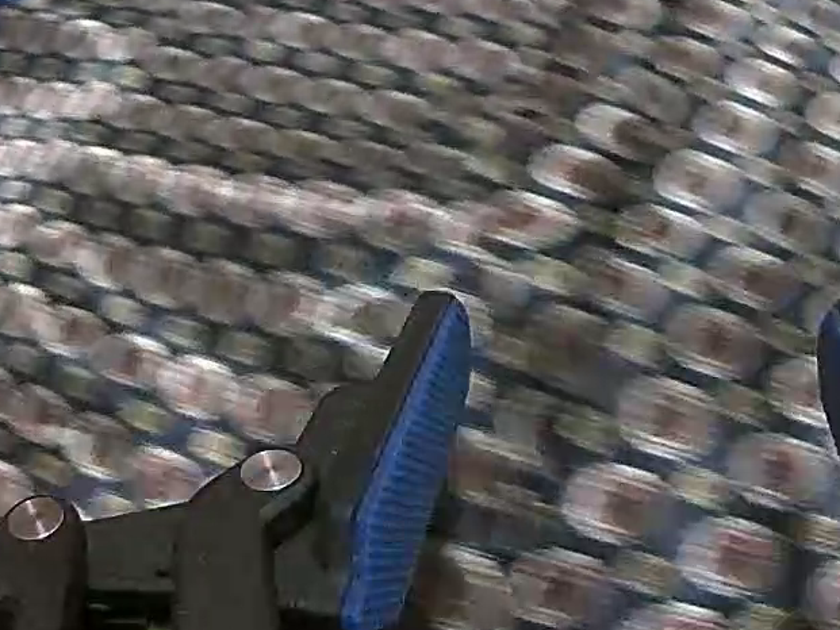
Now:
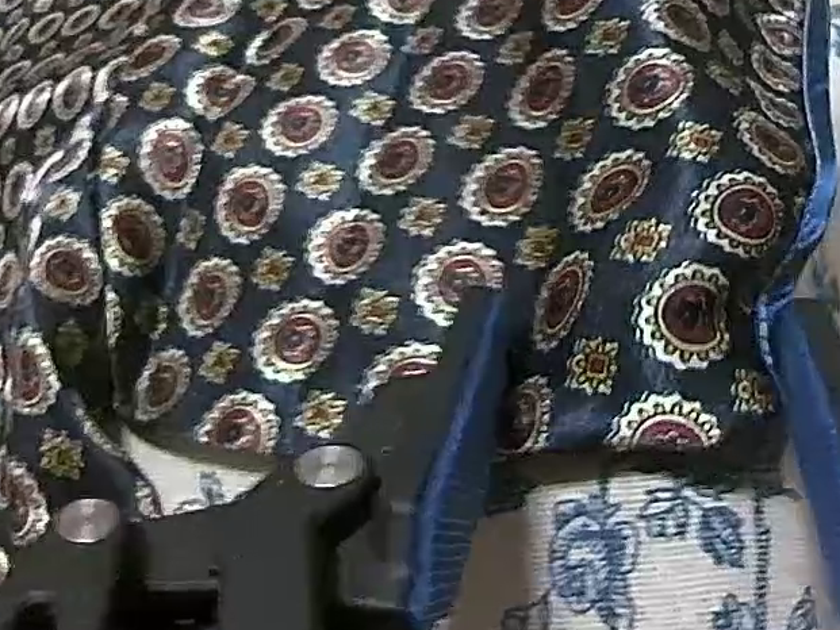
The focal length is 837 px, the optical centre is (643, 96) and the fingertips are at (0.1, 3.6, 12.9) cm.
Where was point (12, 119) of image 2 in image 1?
[283, 215]
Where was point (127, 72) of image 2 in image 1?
[497, 229]
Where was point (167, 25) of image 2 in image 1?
[528, 179]
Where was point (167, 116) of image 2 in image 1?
[576, 305]
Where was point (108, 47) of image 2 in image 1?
[431, 173]
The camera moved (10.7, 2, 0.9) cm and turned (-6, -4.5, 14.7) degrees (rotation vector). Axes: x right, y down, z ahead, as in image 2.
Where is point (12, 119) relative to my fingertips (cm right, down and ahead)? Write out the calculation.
Match in image 1: (283, 215)
Lens distortion: too large to triangulate
Estimated depth ≈ 18.3 cm
Right of the camera ≈ -17.5 cm
Down from the camera ≈ 0.6 cm
Offset = (right, down, depth) - fingertips = (-17.5, 0.6, 18.3) - (0.1, 3.6, 12.9) = (-17.6, -3.0, 5.4) cm
If I closed now, would that point be between the fingertips? no
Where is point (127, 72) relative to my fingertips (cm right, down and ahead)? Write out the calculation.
Match in image 1: (497, 229)
Lens distortion: too large to triangulate
Estimated depth ≈ 17.1 cm
Right of the camera ≈ -12.2 cm
Down from the camera ≈ -0.6 cm
Offset = (right, down, depth) - fingertips = (-12.2, -0.6, 17.1) - (0.1, 3.6, 12.9) = (-12.3, -4.2, 4.2) cm
If I closed now, would that point be between the fingertips? no
